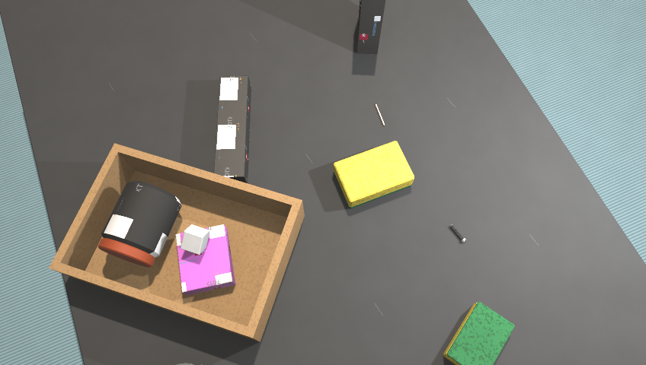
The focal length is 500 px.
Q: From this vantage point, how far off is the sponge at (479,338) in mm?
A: 692 millimeters
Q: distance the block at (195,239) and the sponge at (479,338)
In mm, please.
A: 420 millimeters
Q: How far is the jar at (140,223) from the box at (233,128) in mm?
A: 212 millimeters
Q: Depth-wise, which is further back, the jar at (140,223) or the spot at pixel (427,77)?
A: the spot at pixel (427,77)
